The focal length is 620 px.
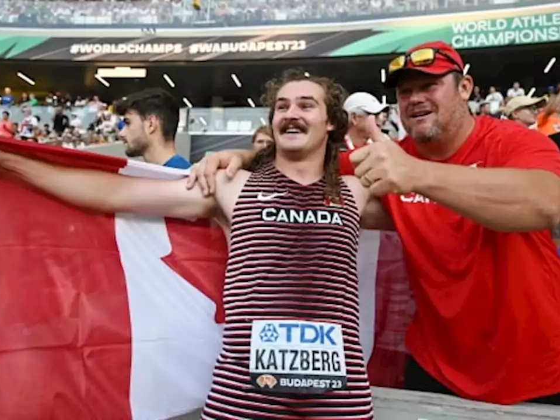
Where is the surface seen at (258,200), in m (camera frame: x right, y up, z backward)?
(-0.07, 0.03, -1.91)

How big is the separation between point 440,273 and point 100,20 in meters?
20.4

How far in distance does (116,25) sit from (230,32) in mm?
3921

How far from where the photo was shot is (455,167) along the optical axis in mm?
1661

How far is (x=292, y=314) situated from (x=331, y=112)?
0.74m

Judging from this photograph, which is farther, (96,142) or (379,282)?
(96,142)

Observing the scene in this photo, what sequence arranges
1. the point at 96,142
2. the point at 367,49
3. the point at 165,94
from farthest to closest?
the point at 367,49 → the point at 96,142 → the point at 165,94

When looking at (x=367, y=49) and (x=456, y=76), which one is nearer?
(x=456, y=76)

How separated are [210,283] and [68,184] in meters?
0.61

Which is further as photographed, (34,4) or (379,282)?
(34,4)

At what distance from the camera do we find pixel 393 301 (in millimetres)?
2395

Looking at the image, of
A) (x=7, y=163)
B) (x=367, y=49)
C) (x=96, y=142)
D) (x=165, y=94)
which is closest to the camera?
(x=7, y=163)

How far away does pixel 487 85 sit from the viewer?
19825 mm

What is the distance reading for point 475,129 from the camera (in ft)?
6.87

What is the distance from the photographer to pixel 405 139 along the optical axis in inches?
90.7

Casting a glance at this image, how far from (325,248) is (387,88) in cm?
65

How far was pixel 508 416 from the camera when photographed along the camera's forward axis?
1.87 m

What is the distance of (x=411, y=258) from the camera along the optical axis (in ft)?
6.75

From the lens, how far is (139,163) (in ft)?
7.04

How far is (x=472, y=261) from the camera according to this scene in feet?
6.41

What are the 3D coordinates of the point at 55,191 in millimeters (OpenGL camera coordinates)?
(-748, 61, -2045)

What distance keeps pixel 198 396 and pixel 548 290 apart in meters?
1.20

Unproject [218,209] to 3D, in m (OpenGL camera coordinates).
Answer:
(-0.21, 0.00, -2.14)
